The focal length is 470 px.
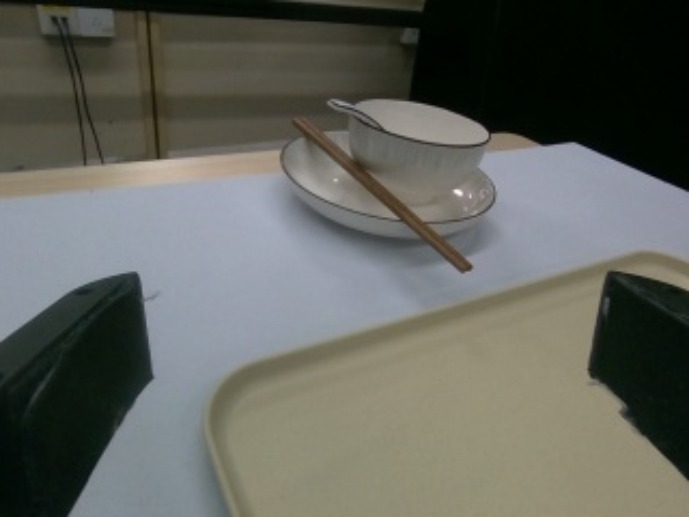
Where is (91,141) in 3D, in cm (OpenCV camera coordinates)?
(-73.8, -34.2, 132.3)

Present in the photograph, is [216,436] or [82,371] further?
[216,436]

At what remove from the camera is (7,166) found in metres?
1.23

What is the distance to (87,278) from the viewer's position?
267 millimetres

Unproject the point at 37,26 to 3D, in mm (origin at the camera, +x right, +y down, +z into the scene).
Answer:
(-760, -573, 1113)

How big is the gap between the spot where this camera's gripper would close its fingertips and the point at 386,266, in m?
0.22

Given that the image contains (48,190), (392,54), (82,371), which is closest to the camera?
(82,371)

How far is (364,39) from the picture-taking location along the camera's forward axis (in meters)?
1.66

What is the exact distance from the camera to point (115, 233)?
310 millimetres

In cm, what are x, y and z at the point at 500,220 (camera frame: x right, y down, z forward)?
(13.6, -3.3, 41.5)

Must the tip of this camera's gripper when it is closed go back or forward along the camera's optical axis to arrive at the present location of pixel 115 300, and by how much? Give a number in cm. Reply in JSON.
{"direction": "back", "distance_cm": 3.5}

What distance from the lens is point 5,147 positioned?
3.957ft

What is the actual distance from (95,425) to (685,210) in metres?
0.59

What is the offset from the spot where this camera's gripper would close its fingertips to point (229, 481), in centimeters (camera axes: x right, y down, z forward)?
(-4.8, 7.7, 6.2)

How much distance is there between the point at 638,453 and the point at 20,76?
1.44 meters

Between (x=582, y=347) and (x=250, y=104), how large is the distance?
4.839ft

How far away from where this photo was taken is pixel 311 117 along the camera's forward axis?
5.634 feet

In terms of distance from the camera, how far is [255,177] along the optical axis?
414mm

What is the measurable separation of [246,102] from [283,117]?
0.15 m

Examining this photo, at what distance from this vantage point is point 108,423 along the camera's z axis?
0.07 metres

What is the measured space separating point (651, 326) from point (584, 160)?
583 mm

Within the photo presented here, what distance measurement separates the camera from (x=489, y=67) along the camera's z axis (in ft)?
4.37

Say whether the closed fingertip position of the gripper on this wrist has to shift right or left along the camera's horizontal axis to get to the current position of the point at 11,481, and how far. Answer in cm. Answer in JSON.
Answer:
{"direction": "left", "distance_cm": 4.6}

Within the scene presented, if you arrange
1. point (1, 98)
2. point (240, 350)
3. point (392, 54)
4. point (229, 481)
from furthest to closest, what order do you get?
point (392, 54), point (1, 98), point (240, 350), point (229, 481)

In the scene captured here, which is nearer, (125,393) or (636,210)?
(125,393)

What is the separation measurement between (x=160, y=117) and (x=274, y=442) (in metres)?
1.44

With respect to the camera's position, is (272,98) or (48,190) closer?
(48,190)
